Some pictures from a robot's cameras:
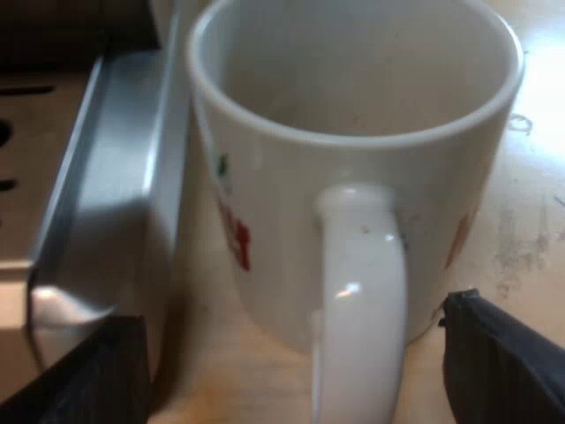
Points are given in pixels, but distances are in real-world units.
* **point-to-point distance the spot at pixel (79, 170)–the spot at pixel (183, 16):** 11.4 cm
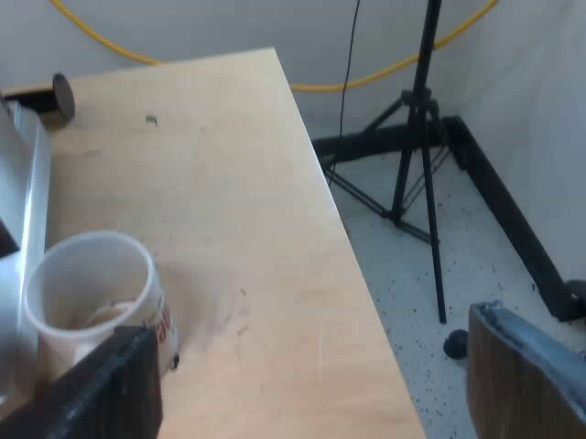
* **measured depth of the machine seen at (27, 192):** 46.9 cm
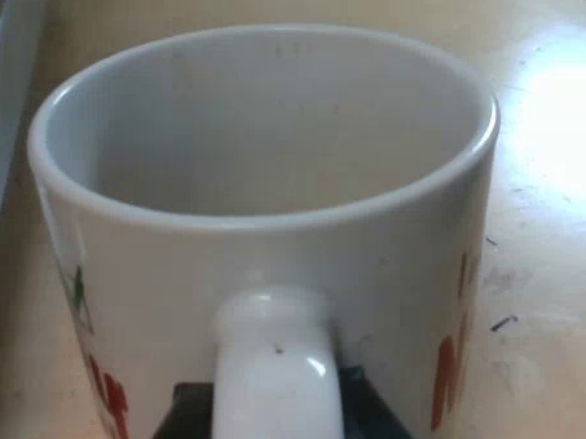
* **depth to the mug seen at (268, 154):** 18.6 cm
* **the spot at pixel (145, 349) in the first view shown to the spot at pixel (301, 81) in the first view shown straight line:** 10.9 cm
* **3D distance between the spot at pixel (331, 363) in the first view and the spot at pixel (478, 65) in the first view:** 9.3 cm
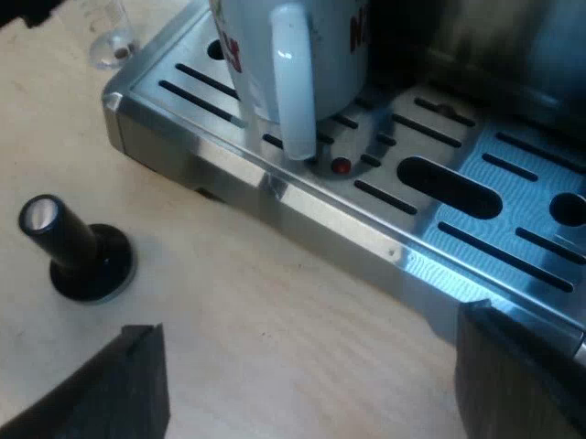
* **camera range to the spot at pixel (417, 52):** 32.9 cm
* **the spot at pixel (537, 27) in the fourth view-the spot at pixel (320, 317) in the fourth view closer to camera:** the spot at pixel (537, 27) in the fourth view
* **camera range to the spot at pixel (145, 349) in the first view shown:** 10.9 cm
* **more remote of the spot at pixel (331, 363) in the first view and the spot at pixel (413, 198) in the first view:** the spot at pixel (413, 198) in the first view
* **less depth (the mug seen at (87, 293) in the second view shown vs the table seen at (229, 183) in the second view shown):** the mug
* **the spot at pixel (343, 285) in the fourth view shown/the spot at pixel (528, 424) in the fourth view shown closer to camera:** the spot at pixel (528, 424) in the fourth view shown
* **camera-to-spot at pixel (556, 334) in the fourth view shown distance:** 24.8 cm
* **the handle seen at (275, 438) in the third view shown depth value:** 9.1 cm
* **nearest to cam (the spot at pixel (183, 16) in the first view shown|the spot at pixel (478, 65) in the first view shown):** the spot at pixel (478, 65) in the first view shown
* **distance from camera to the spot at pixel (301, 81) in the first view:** 18.2 cm
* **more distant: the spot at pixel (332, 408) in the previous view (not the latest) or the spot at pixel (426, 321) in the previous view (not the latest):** the spot at pixel (426, 321) in the previous view (not the latest)
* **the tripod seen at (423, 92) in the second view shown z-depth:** 111.0 cm
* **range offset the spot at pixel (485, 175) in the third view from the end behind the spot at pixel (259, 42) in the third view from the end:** 25.1 cm
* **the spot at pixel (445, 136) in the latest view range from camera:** 30.3 cm
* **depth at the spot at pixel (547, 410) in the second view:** 8.3 cm
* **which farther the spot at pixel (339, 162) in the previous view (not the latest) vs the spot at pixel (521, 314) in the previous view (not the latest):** the spot at pixel (521, 314) in the previous view (not the latest)
